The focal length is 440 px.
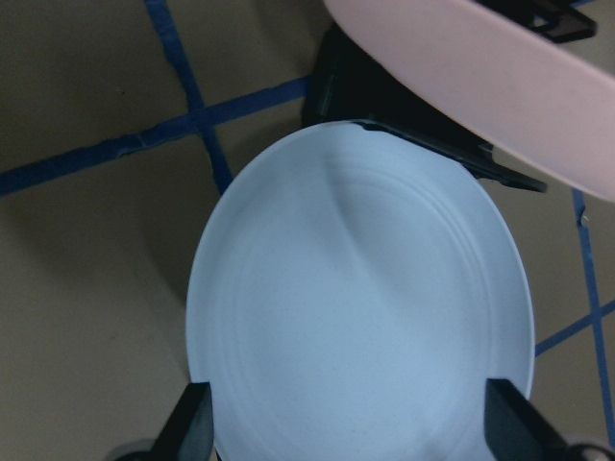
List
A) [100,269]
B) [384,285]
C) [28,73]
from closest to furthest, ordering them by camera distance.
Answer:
[28,73] → [100,269] → [384,285]

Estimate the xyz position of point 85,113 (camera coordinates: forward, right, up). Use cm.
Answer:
(20.1, -10.3, 5.3)

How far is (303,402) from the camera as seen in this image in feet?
0.798

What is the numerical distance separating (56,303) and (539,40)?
21.8cm

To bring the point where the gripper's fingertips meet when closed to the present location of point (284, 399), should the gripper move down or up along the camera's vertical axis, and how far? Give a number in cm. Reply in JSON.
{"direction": "down", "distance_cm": 3.2}

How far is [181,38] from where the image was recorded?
0.210 metres

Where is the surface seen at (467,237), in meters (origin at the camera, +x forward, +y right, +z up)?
(0.259, 0.091, -0.005)

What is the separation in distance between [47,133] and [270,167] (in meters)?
0.100

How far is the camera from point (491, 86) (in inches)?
4.34

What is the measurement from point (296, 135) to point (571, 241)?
0.240m

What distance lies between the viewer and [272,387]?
0.235 metres

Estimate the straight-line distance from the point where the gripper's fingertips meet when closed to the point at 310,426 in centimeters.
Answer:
10.0

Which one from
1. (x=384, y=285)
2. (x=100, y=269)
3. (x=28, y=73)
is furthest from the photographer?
(x=384, y=285)

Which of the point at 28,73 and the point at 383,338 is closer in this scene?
the point at 28,73

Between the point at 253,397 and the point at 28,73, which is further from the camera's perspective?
the point at 253,397

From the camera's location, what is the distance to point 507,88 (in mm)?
108

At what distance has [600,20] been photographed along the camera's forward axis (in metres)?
0.303

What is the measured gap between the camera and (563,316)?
0.341m

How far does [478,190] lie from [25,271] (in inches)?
9.13

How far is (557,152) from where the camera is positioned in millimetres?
110

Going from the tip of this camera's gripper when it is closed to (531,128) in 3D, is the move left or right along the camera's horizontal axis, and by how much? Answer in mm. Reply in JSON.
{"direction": "right", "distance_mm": 43}

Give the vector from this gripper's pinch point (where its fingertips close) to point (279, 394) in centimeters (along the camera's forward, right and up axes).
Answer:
(7.6, -2.9, -2.9)

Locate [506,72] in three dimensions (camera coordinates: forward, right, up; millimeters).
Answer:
(106, 46, 37)

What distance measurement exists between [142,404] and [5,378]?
0.064 metres

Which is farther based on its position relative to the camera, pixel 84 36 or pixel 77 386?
pixel 77 386

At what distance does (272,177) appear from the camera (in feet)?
0.703

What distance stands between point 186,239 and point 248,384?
0.265ft
